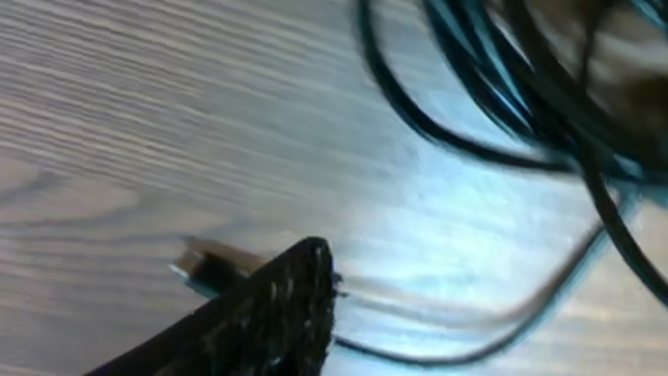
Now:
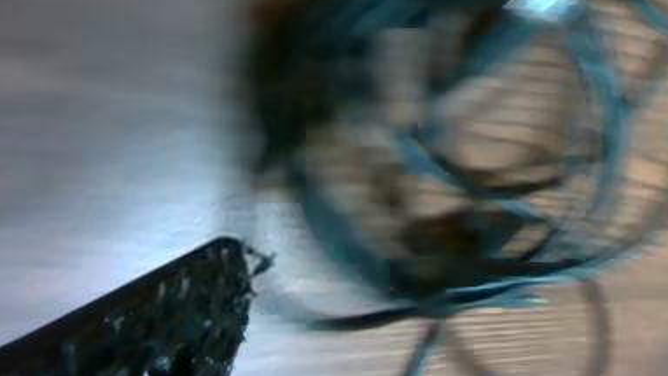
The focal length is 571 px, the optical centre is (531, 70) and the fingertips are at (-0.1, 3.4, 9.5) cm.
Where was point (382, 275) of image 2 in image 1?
[528, 107]
